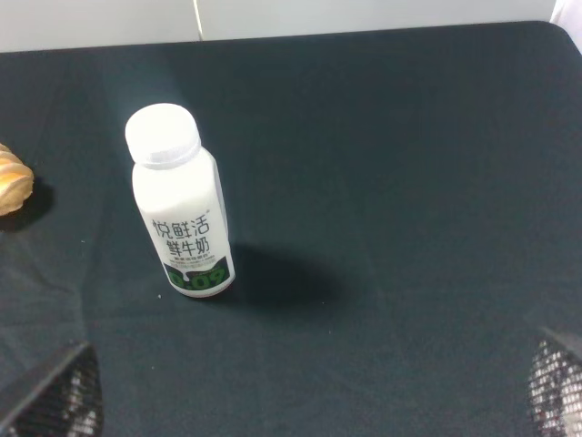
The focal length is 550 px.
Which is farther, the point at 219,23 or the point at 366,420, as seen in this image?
the point at 219,23

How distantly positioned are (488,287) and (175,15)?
0.454 meters

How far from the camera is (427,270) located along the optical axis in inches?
17.23

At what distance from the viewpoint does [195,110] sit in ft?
1.885

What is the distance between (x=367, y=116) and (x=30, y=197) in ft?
1.088

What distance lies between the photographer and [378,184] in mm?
500

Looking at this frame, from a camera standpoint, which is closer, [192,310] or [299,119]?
[192,310]

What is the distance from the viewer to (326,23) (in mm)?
654

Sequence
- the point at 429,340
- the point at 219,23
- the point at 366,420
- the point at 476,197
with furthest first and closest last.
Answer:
the point at 219,23, the point at 476,197, the point at 429,340, the point at 366,420

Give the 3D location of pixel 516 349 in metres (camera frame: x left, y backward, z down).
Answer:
(-0.161, -0.393, 0.090)

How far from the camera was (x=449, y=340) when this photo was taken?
1.304 ft

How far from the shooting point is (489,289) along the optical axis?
1.395 feet

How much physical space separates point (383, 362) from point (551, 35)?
479 millimetres

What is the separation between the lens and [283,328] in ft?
1.334

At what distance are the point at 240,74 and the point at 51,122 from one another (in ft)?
0.673

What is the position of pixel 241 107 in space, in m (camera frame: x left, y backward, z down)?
(0.050, -0.576, -0.120)

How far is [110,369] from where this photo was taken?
0.389 metres

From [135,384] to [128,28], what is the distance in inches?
17.00

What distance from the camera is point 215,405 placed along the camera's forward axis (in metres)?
0.370

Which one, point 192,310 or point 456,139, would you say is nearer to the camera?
point 192,310

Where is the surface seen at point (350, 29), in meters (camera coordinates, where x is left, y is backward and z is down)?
(-0.074, -0.662, -0.231)

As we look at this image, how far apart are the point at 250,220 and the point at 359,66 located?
0.254 m

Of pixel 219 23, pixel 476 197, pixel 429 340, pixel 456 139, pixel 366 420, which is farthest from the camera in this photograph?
pixel 219 23
